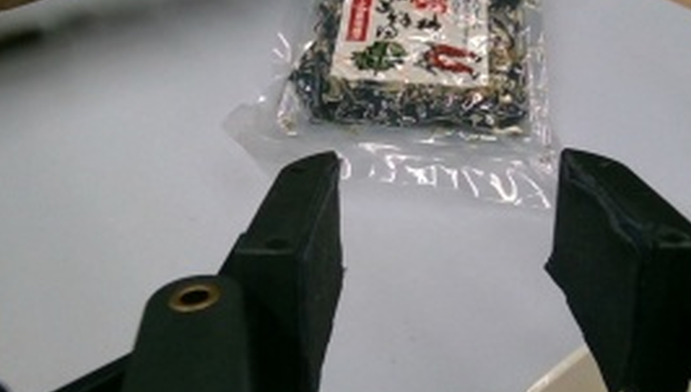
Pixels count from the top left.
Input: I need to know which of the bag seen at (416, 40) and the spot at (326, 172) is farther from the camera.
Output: The bag seen at (416, 40)
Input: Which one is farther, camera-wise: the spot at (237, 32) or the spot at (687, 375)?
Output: The spot at (237, 32)
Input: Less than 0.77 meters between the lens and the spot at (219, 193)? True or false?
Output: True
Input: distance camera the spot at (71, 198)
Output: Approximately 0.33 meters
